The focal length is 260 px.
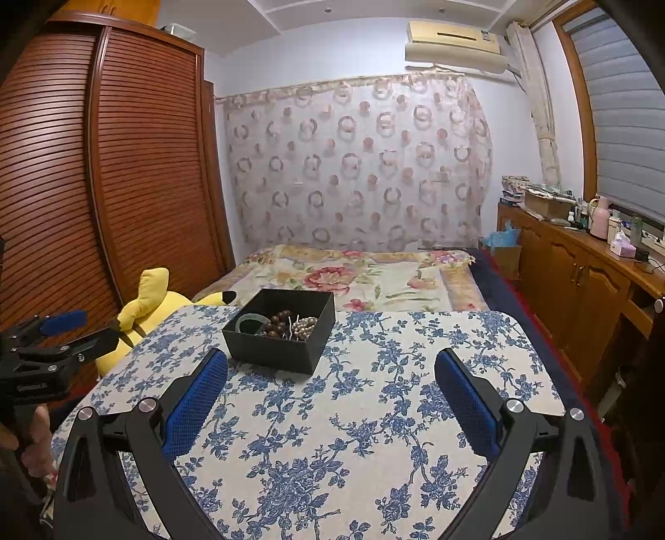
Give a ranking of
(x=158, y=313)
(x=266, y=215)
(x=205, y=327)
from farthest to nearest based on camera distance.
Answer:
(x=266, y=215) → (x=158, y=313) → (x=205, y=327)

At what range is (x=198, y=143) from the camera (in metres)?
1.112

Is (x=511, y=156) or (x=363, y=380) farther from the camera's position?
(x=511, y=156)

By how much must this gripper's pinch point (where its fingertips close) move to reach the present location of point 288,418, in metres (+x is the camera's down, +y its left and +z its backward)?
(0.118, 0.050, -0.126)

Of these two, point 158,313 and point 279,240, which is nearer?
point 158,313

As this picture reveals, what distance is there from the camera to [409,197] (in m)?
1.986

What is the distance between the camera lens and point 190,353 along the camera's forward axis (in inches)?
14.36

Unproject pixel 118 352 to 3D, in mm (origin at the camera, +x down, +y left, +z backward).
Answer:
(189, 562, -480)

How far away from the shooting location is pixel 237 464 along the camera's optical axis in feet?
0.646

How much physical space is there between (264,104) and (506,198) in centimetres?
226.0

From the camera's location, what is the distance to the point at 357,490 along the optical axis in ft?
0.558

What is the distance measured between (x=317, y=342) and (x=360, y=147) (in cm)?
196.5

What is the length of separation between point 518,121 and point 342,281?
2.108 m

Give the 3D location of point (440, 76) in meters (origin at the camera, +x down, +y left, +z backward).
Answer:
(-1.680, -0.897, -1.466)

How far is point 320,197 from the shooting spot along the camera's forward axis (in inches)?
83.49

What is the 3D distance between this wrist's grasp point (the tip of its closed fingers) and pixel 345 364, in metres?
0.216

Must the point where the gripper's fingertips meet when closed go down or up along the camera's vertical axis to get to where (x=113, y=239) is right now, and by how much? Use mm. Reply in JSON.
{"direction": "up", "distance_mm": 188}

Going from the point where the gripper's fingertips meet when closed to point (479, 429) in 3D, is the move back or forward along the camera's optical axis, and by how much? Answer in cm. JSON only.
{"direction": "back", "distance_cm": 6.8}

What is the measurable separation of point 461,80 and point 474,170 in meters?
0.827

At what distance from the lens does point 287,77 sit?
67.41 inches

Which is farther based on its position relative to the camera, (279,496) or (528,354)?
(528,354)

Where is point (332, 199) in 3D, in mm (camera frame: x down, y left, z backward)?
(-687, -6, -2112)

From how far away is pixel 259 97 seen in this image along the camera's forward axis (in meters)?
1.804

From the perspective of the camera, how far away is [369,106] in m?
1.726

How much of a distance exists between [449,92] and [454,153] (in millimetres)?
556

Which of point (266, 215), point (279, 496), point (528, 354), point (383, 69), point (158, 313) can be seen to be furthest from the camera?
point (266, 215)

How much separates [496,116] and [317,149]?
1617 mm
